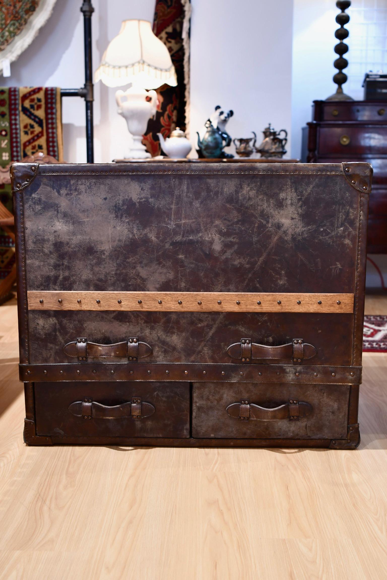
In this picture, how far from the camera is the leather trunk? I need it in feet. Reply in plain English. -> It's 7.5 ft away.
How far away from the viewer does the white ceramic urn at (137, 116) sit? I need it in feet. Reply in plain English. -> Maybe 11.7 ft.
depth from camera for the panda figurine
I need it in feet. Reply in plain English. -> I'd estimate 11.8 ft.
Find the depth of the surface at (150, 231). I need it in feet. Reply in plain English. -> It's roughly 7.5 ft from the lens.
